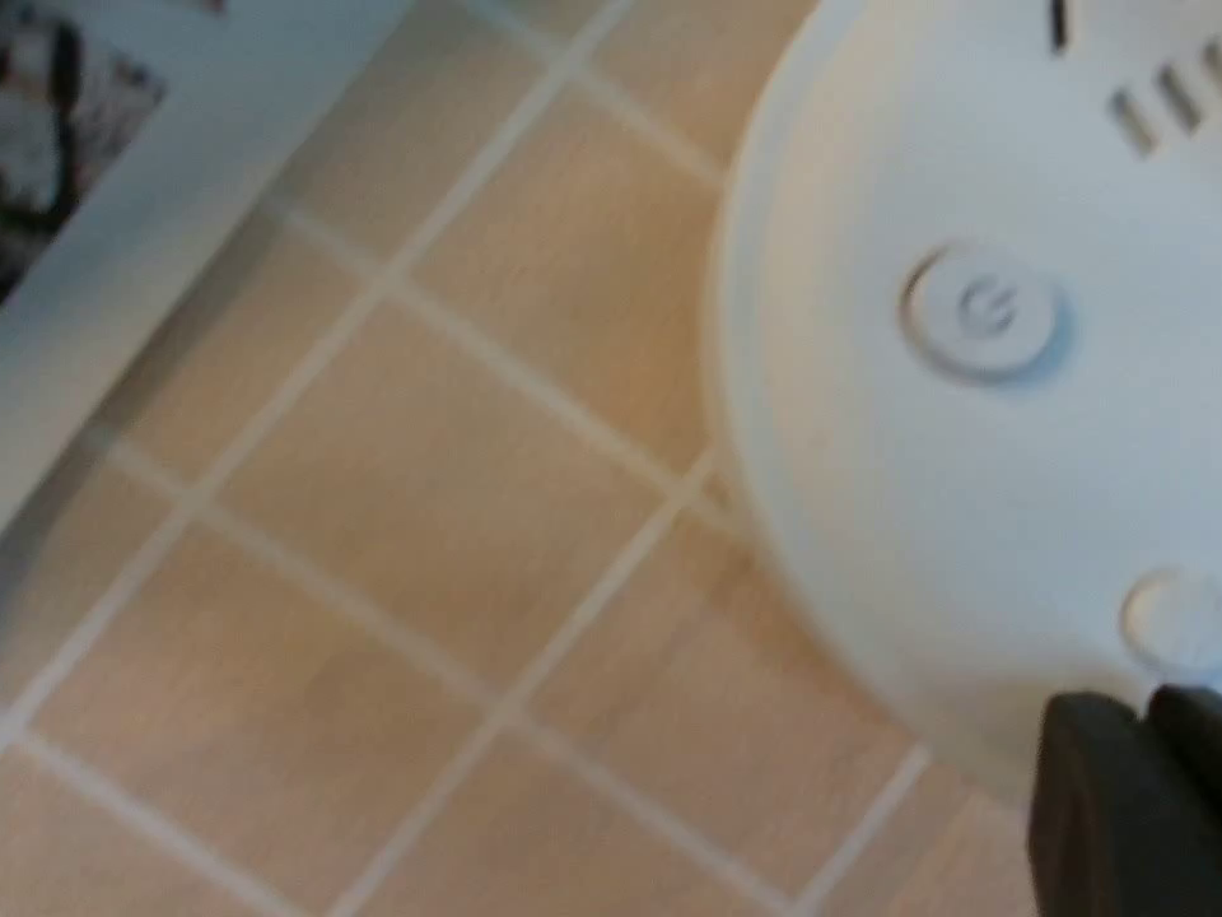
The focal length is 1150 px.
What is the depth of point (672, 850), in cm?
15.5
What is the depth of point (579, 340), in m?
0.153
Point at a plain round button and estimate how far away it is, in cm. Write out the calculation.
Location: (1180, 622)
Endpoints: (1149, 669), (1216, 584)
Span in the image = √((1216 − 1149)² + (669 − 584)²) = 108 px
Physical span ≈ 1.2 cm
Depth = focal length × physical span ÷ span in the image = 1150 × 1.2 ÷ 108 = 12.8 cm
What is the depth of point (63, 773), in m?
0.148
